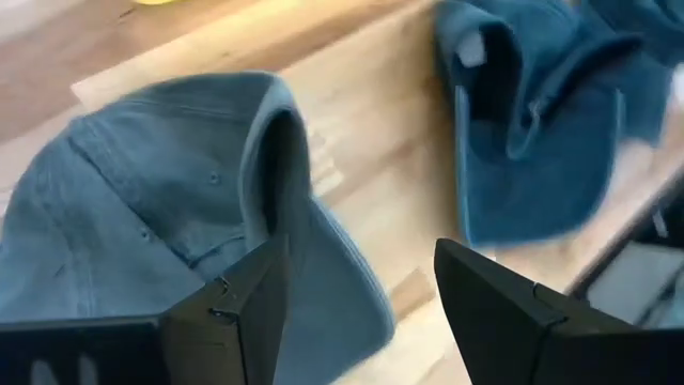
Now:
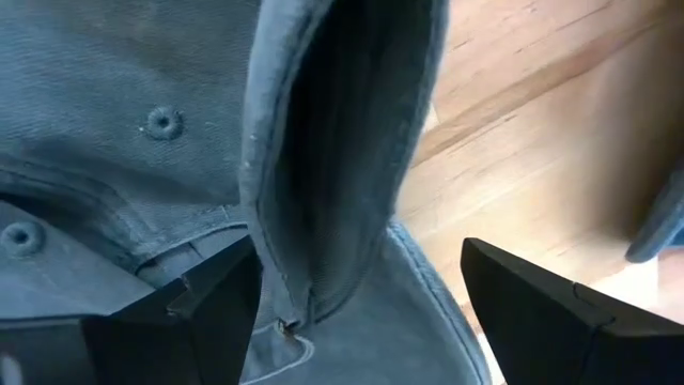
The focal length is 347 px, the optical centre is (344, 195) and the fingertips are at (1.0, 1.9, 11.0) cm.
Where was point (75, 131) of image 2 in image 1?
[182, 179]
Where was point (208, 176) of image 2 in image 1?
[230, 207]
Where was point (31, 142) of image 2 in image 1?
[164, 184]
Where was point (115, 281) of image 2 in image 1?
[180, 268]
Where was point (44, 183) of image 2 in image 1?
[156, 209]
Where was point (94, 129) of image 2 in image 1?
[189, 179]
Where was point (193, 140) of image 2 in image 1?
[225, 187]
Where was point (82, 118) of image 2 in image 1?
[185, 173]
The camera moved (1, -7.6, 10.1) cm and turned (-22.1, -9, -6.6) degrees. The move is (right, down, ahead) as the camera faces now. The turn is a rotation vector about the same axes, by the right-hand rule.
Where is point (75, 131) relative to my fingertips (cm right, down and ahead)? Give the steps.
Match in image 1: (182, 179)
Lens distortion: small
With the camera's turn undone = (182, 179) rotated by (22.1, 9, 6.6) degrees = (242, 23)
Shift in x = 242 - 75 = 167 px
Pixels from centre = 242 - 344 = -102 px
Depth = (focal length × move right - pixels from centre × move ahead) / shift = (347 × 1 - (-102) × 10.1) / 167 = (347 - (-1030.2)) / 167 = 1377.2 / 167 = 8.2 cm
Right of the camera = (x - centre x) × depth / focal length = (75 - 344) × 8.2 / 347 = -6.4 cm
Down from the camera = (y - centre y) × depth / focal length = (131 - 195) × 8.2 / 347 = -1.5 cm
From the fingertips = (right, down, depth) - fingertips = (-6.4, -1.5, 8.2) - (1.0, 1.9, 11.0) = (-7.4, -3.4, -2.8) cm
Would closing now pinch that exact spot? no
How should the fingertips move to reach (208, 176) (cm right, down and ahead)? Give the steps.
Match in image 1: (230, 207)
Lens distortion: small
With the camera's turn undone = (230, 207) rotated by (22.1, 9, 6.6) degrees = (290, 59)
Shift in y = 59 - 176 = -117 px
Pixels from centre = 59 - 195 = -136 px
Depth = (focal length × move down - pixels from centre × move ahead) / shift = (347 × (-7.6) - (-136) × 10.1) / (-117) = (-2637.2 - (-1373.6)) / (-117) = -1263.6 / (-117) = 10.8 cm
Right of the camera = (x - centre x) × depth / focal length = (208 - 344) × 10.8 / 347 = -4.2 cm
Down from the camera = (y - centre y) × depth / focal length = (176 - 195) × 10.8 / 347 = -0.6 cm
From the fingertips = (right, down, depth) - fingertips = (-4.2, -0.6, 10.8) - (1.0, 1.9, 11.0) = (-5.2, -2.5, -0.2) cm
Would closing now pinch that exact spot? no
